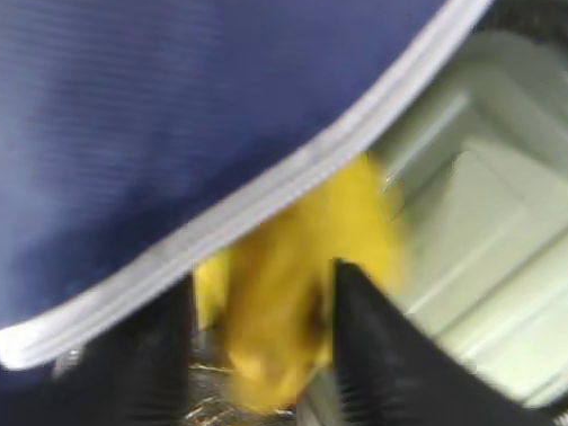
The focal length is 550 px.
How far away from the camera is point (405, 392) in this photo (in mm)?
75

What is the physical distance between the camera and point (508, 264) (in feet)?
0.558

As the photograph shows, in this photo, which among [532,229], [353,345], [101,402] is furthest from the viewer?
[532,229]

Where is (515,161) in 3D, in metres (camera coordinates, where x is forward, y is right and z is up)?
(0.167, 0.069, 0.015)

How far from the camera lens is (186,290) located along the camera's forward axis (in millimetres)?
114

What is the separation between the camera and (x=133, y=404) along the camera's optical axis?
3.02 inches

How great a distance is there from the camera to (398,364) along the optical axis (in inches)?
3.21

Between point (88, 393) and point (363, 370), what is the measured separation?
4.6 cm

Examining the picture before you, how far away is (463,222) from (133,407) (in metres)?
0.125

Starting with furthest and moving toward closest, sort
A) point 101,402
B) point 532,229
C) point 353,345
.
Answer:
point 532,229, point 353,345, point 101,402

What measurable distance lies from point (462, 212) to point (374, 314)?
0.293 ft

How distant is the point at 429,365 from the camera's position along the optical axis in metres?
0.081

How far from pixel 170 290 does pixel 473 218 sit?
4.18 inches

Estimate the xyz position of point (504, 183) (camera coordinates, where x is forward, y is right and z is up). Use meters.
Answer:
(0.168, 0.066, 0.009)

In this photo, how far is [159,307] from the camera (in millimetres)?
97

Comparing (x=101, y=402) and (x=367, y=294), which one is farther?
(x=367, y=294)

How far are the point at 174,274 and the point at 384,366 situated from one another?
0.038 meters

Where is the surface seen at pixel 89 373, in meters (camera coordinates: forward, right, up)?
(0.077, -0.027, -0.022)

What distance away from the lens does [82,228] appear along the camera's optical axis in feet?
0.306

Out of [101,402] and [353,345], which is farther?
[353,345]

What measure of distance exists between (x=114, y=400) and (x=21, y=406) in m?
0.011

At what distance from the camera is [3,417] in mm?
67

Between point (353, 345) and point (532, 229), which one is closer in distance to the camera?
point (353, 345)
